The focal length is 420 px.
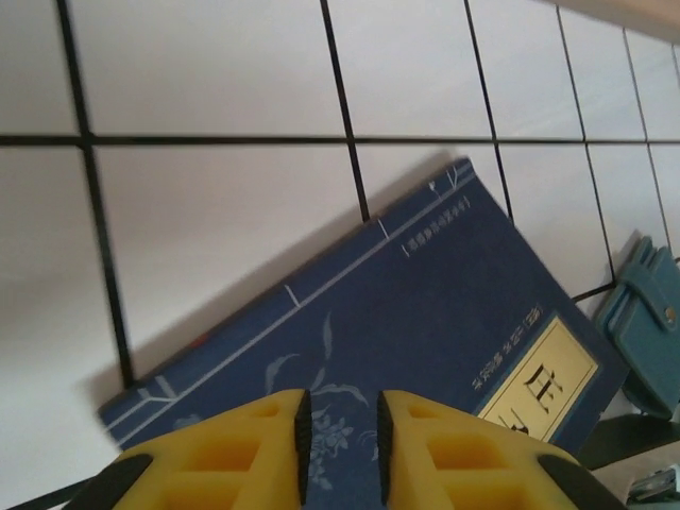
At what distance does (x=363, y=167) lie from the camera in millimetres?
183

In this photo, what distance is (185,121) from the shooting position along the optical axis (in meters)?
0.145

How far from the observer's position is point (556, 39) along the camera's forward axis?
285 millimetres

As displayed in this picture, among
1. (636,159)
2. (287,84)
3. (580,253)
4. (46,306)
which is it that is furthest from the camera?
(636,159)

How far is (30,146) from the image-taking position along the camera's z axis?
0.394 feet

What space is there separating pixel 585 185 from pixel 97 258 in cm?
29.1

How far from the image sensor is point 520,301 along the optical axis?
0.704 ft

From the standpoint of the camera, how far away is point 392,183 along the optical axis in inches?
7.53

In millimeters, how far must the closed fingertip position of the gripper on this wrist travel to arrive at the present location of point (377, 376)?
75

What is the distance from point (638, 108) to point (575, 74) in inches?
3.63

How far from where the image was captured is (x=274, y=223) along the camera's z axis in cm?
15.8

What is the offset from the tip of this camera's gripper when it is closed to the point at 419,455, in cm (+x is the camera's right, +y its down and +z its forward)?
(1.1, -0.4, -3.0)

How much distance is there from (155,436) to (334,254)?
0.086 metres

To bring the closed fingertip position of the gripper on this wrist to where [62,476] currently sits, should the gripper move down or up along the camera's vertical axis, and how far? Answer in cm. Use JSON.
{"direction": "down", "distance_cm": 2.6}

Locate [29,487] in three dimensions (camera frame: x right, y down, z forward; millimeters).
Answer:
(-82, 61, 111)

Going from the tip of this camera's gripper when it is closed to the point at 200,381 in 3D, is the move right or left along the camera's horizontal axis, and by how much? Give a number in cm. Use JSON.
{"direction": "left", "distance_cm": 4.5}

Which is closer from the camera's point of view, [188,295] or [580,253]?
[188,295]

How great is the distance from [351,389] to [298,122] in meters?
0.107

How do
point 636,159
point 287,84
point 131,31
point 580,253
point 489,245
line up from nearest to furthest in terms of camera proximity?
point 131,31 < point 287,84 < point 489,245 < point 580,253 < point 636,159

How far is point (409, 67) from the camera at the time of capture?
0.206 m

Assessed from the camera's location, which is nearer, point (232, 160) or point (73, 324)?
point (73, 324)

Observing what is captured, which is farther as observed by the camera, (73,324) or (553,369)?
(553,369)

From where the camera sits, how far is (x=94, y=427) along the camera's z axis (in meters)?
0.120

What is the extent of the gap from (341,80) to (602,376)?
0.716 ft

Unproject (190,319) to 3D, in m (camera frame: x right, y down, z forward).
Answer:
(-0.048, 0.020, 0.138)

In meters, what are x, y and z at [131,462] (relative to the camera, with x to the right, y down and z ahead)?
(-0.031, 0.031, 0.062)

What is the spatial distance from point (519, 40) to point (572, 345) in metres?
0.188
